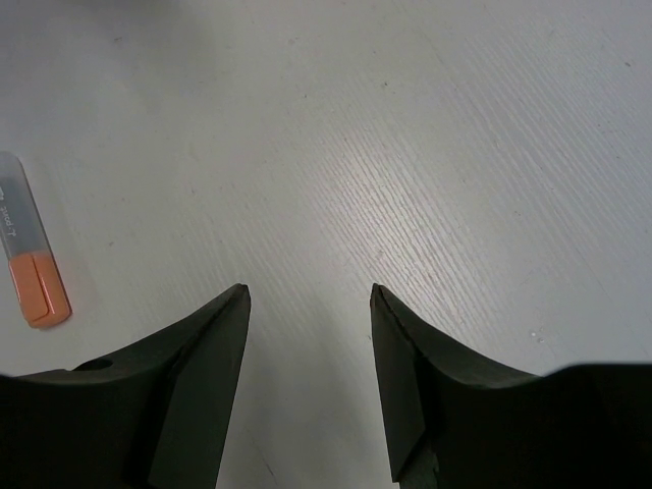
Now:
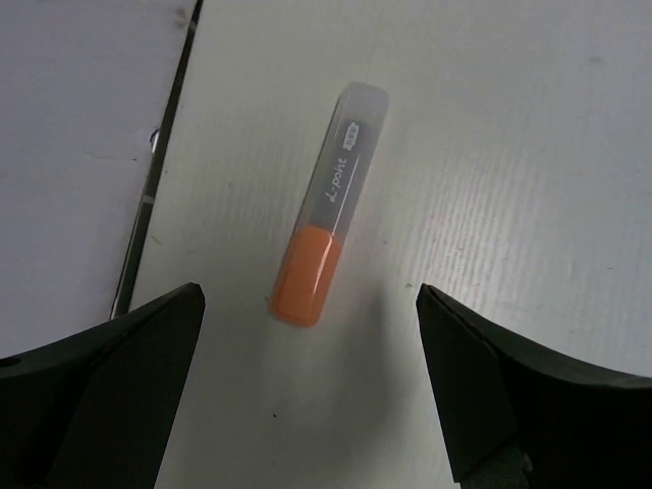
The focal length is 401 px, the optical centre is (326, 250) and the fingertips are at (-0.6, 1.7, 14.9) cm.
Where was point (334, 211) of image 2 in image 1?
[23, 239]
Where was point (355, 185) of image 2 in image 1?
[28, 217]
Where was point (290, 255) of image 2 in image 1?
[15, 280]
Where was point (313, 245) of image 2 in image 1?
[23, 267]
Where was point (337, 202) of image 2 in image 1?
[19, 233]
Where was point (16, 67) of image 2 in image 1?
out of view
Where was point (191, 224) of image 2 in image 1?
out of view
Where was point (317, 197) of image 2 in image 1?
[6, 239]
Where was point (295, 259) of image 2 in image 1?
[19, 281]
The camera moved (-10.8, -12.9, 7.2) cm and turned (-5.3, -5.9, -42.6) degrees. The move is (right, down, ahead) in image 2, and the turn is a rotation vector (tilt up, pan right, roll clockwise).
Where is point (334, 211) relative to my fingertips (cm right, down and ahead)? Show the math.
Same point in image 1: (23, 239)
Lens distortion: small
With the camera's turn undone = (23, 239) rotated by (5.3, 5.9, 42.6) degrees = (168, 25)
Parallax in y = 25 - 211 = -186 px
Pixels from centre = 25 - 250 = -225 px
Depth = (focal length * move down - pixels from centre * move ahead) / parallax = (401 * (-12.9) - (-225) * 7.2) / (-186) = (-5172.9 - (-1620)) / (-186) = -3552.9 / (-186) = 19.1 cm
Right of the camera = (x - centre x) * depth / focal length = (334 - 326) * 19.1 / 401 = 0.4 cm
Down from the camera = (y - centre y) * depth / focal length = (211 - 250) * 19.1 / 401 = -1.9 cm
From the fingertips = (right, down, depth) - fingertips = (0.4, -1.9, 19.1) - (-0.6, 1.7, 14.9) = (1.0, -3.6, 4.2) cm
Is that point where the fingertips would close? no
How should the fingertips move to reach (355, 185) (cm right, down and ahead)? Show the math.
Same point in image 1: (28, 217)
Lens distortion: small
With the camera's turn undone = (28, 217) rotated by (5.3, 5.9, 42.6) degrees = (184, 11)
Parallax in y = 11 - 185 = -174 px
Pixels from centre = 11 - 250 = -239 px
Depth = (focal length * move down - pixels from centre * move ahead) / parallax = (401 * (-12.9) - (-239) * 7.2) / (-174) = (-5172.9 - (-1720.8)) / (-174) = -3452.1 / (-174) = 19.8 cm
Right of the camera = (x - centre x) * depth / focal length = (355 - 326) * 19.8 / 401 = 1.4 cm
Down from the camera = (y - centre y) * depth / focal length = (185 - 250) * 19.8 / 401 = -3.2 cm
From the fingertips = (right, down, depth) - fingertips = (1.4, -3.2, 19.8) - (-0.6, 1.7, 14.9) = (2.0, -4.9, 4.9) cm
Is that point where the fingertips would close? no
